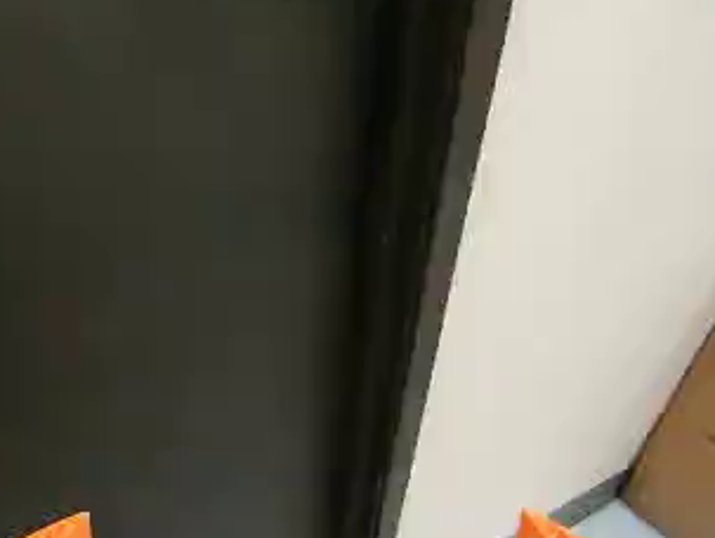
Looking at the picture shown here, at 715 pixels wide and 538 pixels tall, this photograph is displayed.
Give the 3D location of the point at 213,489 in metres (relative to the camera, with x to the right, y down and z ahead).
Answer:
(-0.170, 0.259, 0.618)

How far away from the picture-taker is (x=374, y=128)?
53.8cm

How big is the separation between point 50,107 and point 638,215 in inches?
24.56

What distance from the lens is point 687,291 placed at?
894mm

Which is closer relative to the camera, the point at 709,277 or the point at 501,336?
the point at 501,336

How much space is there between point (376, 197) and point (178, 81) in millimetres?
206

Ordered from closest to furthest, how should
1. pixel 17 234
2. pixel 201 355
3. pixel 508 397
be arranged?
pixel 17 234 → pixel 201 355 → pixel 508 397

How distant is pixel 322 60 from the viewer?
0.487 metres

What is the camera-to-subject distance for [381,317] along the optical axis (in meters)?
0.596

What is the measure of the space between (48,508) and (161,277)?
0.884 feet

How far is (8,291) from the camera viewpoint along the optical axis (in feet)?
1.320

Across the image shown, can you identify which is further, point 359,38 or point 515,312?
point 515,312

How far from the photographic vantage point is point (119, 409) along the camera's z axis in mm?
501

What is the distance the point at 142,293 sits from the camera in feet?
1.537

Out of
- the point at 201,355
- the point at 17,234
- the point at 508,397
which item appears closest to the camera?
the point at 17,234

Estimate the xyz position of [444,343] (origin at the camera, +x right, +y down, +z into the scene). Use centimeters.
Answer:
(9.4, 8.3, 62.7)

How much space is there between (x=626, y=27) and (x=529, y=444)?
1.803 feet

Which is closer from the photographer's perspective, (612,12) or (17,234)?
(17,234)

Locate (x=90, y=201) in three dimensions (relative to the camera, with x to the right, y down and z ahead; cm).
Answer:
(-19.7, -4.9, 41.6)

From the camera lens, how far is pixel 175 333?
504mm

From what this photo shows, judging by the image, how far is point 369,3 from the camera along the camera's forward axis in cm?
49.1

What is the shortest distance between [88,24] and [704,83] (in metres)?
0.597

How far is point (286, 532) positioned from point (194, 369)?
1.136ft
